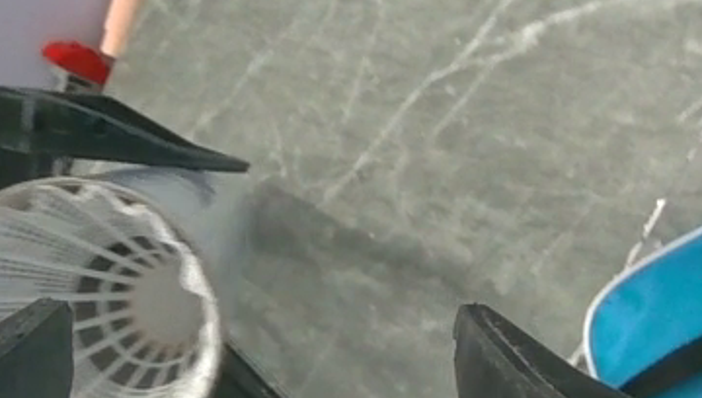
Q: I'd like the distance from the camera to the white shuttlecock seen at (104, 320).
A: 196 millimetres
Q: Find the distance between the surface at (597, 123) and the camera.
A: 440 millimetres
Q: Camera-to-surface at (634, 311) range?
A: 390 millimetres
